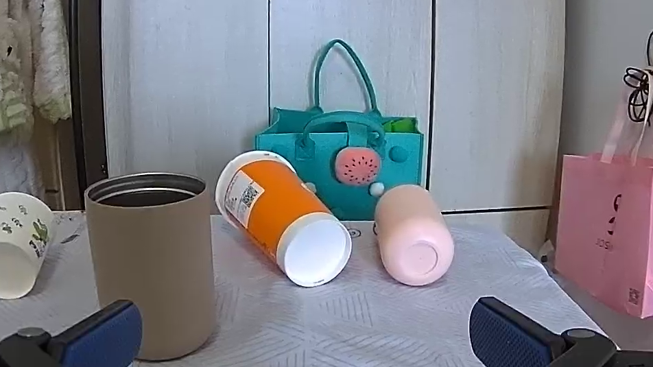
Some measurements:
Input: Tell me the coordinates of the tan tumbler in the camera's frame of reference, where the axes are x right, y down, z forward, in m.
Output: (-0.083, 0.042, 0.269)
